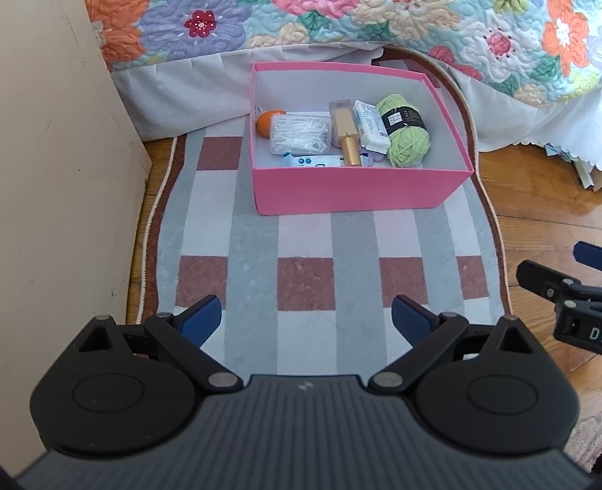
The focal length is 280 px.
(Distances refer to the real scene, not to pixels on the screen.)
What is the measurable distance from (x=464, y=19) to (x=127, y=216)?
0.55 metres

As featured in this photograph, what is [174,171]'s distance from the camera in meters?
0.40

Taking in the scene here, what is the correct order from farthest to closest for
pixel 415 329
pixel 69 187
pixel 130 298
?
pixel 130 298, pixel 69 187, pixel 415 329

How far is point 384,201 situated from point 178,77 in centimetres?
35.8

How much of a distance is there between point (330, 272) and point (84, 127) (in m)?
0.34

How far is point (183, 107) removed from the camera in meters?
0.39

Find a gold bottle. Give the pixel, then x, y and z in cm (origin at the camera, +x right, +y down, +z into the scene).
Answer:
(346,132), at (6.1, -14.2, 37.9)

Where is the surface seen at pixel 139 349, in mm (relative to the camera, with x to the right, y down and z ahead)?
(-59, 42, 82)

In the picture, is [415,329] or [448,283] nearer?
[415,329]

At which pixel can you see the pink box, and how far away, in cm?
(353,188), 33.4 cm

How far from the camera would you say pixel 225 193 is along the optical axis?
0.39 metres

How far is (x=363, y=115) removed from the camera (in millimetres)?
398

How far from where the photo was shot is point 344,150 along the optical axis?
384 mm

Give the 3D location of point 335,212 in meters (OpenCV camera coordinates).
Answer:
(0.045, -0.029, 0.391)

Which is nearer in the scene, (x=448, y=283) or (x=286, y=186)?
(x=286, y=186)

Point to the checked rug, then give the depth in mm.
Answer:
(304,245), 371 mm

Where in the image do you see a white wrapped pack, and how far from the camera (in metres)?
(371, 123), 0.396 metres

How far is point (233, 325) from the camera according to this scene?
0.32 m

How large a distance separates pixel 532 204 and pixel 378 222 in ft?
1.34

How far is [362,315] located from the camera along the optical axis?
340 mm

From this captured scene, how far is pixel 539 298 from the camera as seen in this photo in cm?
37.8

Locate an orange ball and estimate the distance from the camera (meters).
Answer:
(265, 120), 0.410 meters
